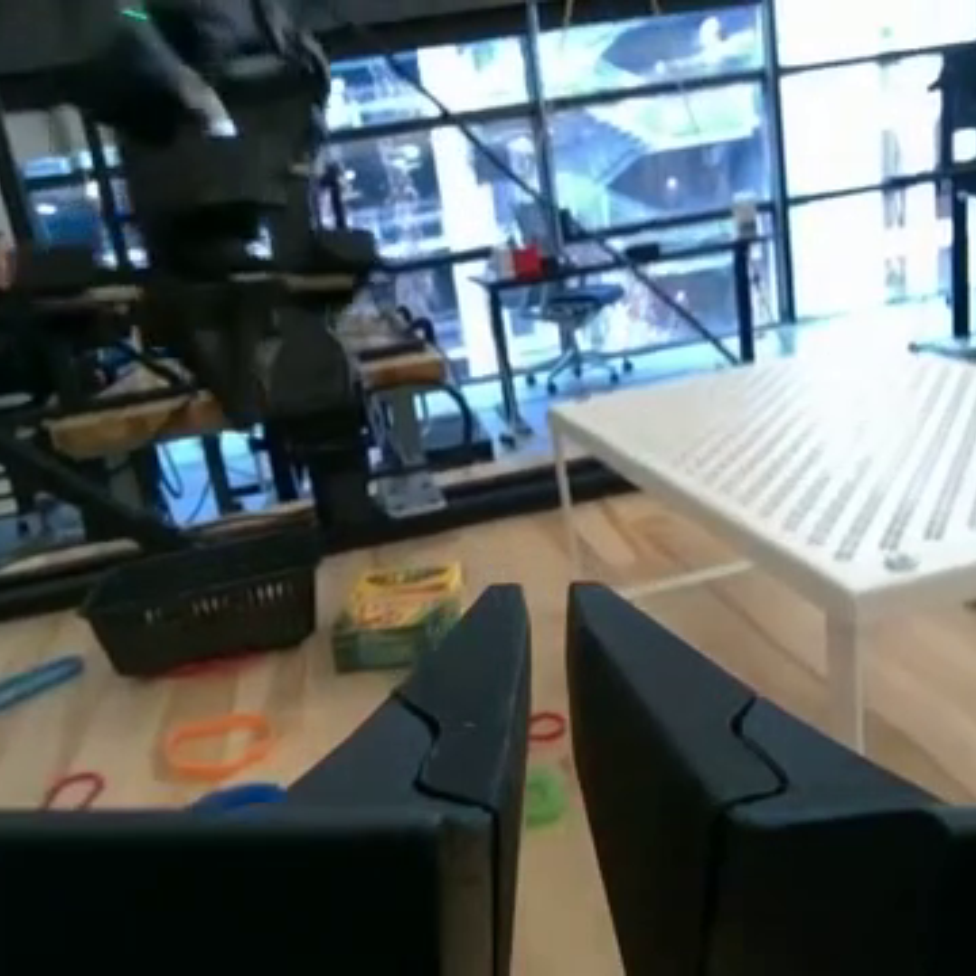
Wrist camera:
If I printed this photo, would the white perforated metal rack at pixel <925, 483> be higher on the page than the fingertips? Yes
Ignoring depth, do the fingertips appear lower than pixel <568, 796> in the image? No
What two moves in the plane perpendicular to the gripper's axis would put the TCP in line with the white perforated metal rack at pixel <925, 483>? Right 15.2 cm, then down 5.7 cm
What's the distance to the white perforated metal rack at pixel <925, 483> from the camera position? 32.1 cm
